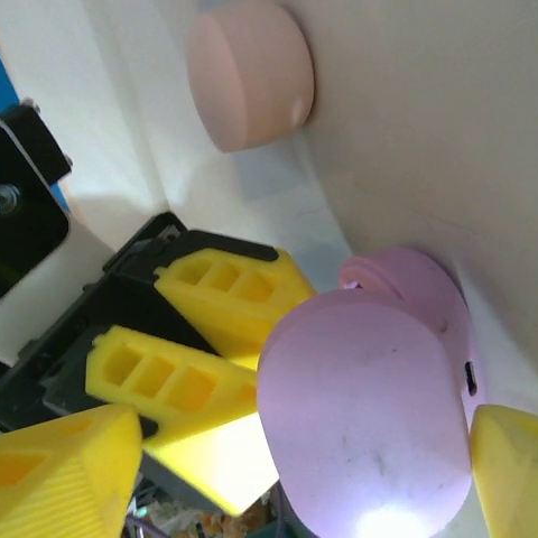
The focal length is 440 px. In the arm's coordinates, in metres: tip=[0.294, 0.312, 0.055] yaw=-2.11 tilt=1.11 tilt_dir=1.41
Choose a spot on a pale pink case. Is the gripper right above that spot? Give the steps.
Pale pink case: pixel (251, 73)
Going straight down, the gripper lands at: (464, 345)
Error right in the picture ≈ -0.072 m
Error up in the picture ≈ 0.044 m
Picture right, in the arm's axes = (cos(yaw), sin(yaw)) = (cos(-2.11), sin(-2.11)) = (-0.513, -0.858)
Picture up, in the arm's axes = (-sin(yaw), cos(yaw)) = (0.858, -0.513)
Move = error right × picture right + error up × picture up = -0.072 × (-0.513, -0.858) + 0.044 × (0.858, -0.513) = (0.075, 0.039) m
New position = tip + move = (0.294, 0.312) + (0.075, 0.039) = (0.369, 0.351) m
Distance to move = √(0.075² + 0.039²) = 0.085 m
Lined up (within 0.02 m)? 0.085 ≥ 0.02, so no
